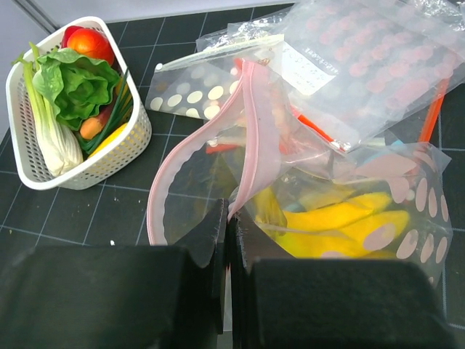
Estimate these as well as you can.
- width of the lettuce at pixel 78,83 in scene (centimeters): 10
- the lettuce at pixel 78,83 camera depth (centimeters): 42
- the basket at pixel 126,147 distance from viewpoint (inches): 18
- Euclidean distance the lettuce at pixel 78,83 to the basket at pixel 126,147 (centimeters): 12
